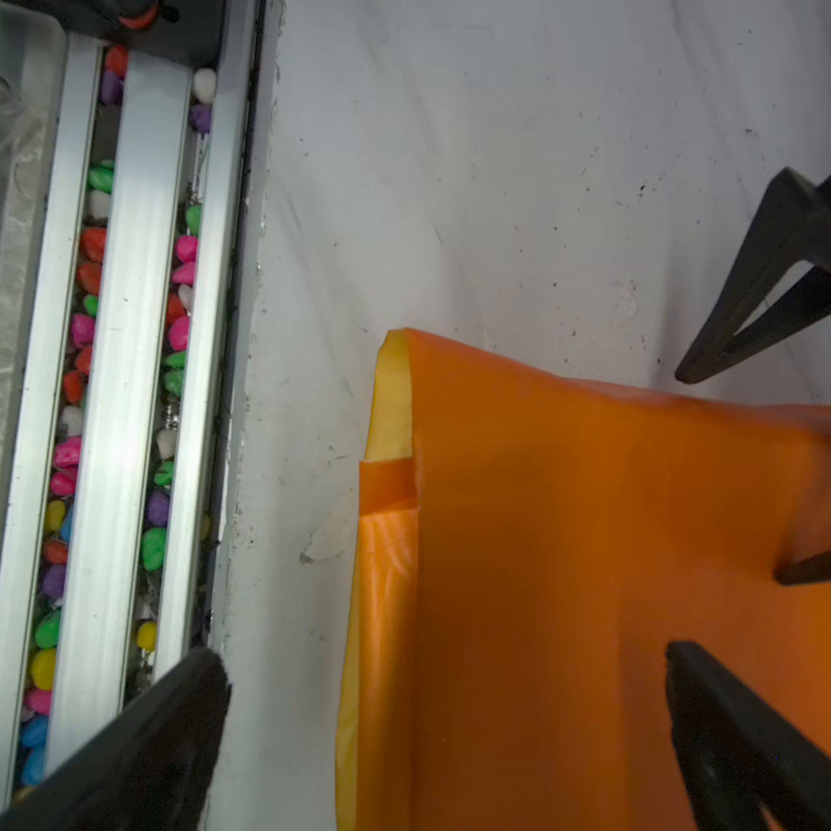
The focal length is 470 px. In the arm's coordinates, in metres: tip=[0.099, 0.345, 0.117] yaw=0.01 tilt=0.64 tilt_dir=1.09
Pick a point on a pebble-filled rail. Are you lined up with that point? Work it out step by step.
Pebble-filled rail: pixel (84, 359)
Where the gripper would land if lowered vertically: (359, 562)
Offset right in the image: about -0.100 m
Offset up in the image: about 0.071 m
Image right, in the arm's axes = (cos(yaw), sin(yaw)) = (cos(0.01), sin(0.01)) = (1.000, 0.010)
Image up, in the arm's axes = (-sin(yaw), cos(yaw)) = (-0.010, 1.000)
Move = offset right * image right + offset up * image up = -0.100 * (1.000, 0.010) + 0.071 * (-0.010, 1.000) = (-0.101, 0.070) m
New position = tip + move = (0.099, 0.345) + (-0.101, 0.070) = (-0.002, 0.415) m
Distance to move = sqrt((-0.101)^2 + 0.070^2) = 0.123 m
Lined up (within 0.02 m)? 0.123 >= 0.02, so no
